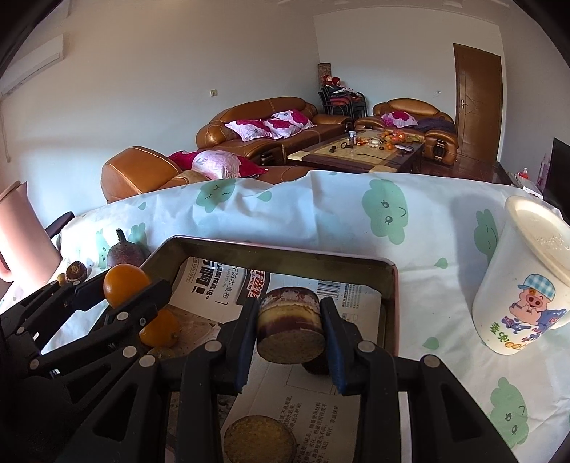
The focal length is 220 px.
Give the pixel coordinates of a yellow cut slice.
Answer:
(259, 441)

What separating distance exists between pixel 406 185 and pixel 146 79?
266.2cm

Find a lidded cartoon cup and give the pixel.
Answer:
[528, 280]

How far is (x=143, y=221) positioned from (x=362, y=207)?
25.2 cm

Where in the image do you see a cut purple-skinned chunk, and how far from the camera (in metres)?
(289, 324), 0.091 metres

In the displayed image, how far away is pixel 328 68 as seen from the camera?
11.444 feet

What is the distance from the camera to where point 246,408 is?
0.348 ft

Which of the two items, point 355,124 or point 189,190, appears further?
point 355,124

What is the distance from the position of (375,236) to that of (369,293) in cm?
5.2

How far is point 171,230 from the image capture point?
0.226 metres

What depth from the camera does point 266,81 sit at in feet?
9.277

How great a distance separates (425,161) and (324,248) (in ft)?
10.531

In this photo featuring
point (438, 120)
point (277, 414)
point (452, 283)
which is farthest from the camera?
point (438, 120)

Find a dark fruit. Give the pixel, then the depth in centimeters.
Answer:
[317,366], 11.5 centimeters

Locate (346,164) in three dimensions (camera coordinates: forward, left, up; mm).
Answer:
(1331, -389, 425)

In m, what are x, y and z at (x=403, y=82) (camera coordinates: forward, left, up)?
(2.837, -2.036, 2.647)

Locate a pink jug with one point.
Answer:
[19,236]

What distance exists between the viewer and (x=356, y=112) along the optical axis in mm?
3349

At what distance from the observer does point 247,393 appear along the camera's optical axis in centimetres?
11.5

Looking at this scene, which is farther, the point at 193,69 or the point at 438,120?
the point at 438,120

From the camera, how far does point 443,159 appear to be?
2346 millimetres

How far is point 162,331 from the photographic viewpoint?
133mm
